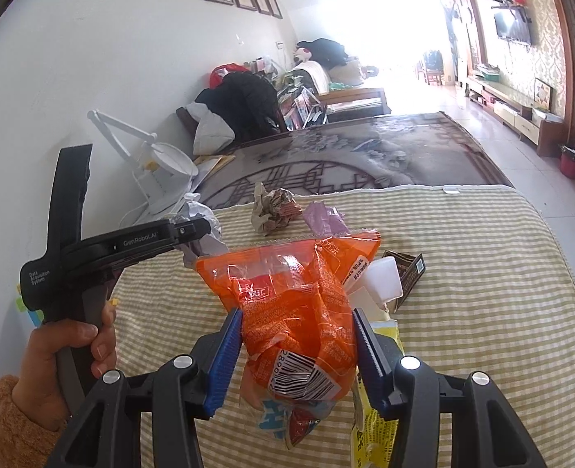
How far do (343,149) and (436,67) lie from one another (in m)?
4.791

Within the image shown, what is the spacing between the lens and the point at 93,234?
0.504m

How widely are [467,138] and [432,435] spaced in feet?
1.983

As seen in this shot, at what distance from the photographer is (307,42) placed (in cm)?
271.2

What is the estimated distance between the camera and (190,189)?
2.080ft

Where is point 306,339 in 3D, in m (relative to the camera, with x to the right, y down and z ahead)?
(0.008, 0.044, 0.099)

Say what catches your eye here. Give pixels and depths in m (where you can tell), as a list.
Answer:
- dark small carton (408, 269): 0.227 m
- yellow wrapper (371, 439)
- orange snack bag (296, 296): 0.111 m
- crumpled paper ball (273, 210): 0.360 m

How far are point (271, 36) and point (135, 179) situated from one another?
2245mm

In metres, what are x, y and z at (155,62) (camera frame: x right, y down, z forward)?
(-0.499, -0.655, 0.693)

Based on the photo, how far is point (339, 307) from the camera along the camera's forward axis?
107 mm

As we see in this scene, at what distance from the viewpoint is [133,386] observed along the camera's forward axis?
2.45 inches

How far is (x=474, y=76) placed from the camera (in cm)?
226.6

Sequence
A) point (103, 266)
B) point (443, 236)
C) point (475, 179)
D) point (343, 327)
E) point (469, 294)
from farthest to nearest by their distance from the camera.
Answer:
point (475, 179) → point (443, 236) → point (469, 294) → point (103, 266) → point (343, 327)

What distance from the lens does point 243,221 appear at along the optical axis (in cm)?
43.8

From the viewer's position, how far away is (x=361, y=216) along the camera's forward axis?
1.148ft

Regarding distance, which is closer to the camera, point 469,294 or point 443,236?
point 469,294

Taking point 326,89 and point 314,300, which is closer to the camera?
point 314,300

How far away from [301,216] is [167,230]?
0.252 meters
